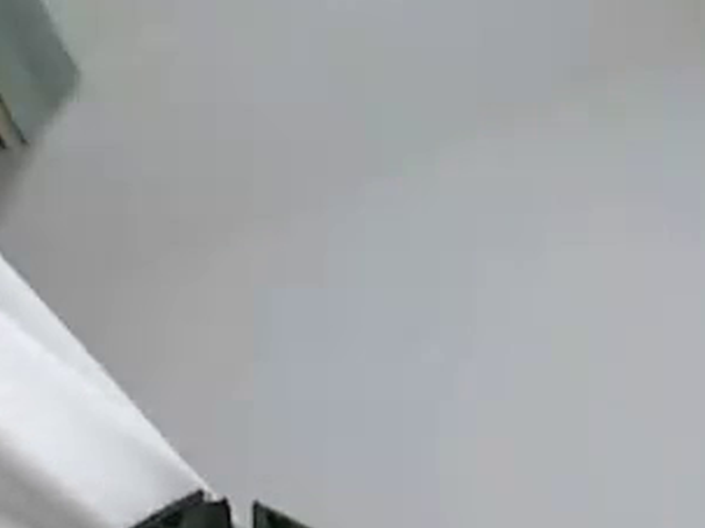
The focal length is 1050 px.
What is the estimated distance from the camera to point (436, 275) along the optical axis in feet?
2.271

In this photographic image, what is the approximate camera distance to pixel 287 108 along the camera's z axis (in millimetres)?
912

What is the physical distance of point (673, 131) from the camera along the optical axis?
0.733 meters

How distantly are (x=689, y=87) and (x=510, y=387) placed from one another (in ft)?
1.070

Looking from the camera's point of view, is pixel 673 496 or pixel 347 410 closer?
pixel 673 496

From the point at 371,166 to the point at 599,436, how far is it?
1.470 feet

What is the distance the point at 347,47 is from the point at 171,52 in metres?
0.151

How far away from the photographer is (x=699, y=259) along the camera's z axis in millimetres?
587

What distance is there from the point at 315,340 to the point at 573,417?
0.207 meters

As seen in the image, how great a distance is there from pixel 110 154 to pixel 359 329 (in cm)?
36.3

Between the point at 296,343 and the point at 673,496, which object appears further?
the point at 296,343

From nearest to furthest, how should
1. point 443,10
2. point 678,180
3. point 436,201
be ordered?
point 678,180 < point 436,201 < point 443,10

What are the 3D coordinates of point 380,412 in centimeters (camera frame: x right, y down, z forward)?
(1.6, 8.4, 59.2)

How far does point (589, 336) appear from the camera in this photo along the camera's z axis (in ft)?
1.899

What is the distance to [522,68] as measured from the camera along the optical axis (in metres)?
0.890

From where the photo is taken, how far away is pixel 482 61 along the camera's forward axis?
2.924 feet

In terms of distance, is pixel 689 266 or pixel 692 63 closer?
pixel 689 266

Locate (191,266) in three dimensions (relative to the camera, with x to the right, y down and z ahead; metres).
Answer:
(-0.130, 0.002, 0.850)

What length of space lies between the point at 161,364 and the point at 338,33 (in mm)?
332

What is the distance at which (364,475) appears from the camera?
553 mm

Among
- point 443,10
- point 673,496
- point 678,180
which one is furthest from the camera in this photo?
point 443,10

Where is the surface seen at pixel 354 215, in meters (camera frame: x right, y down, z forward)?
(0.002, -0.037, 0.816)

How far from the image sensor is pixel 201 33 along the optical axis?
90.7cm
